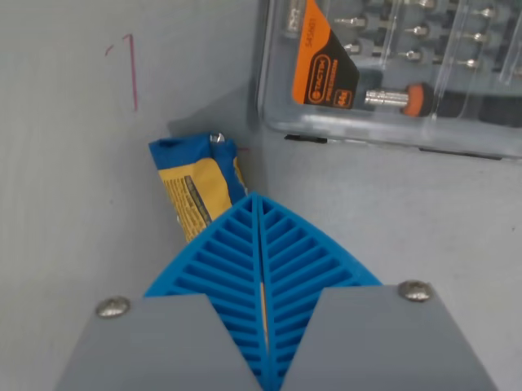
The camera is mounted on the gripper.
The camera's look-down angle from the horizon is 66°.
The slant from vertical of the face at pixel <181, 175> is 56°.
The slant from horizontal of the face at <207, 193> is 9°.
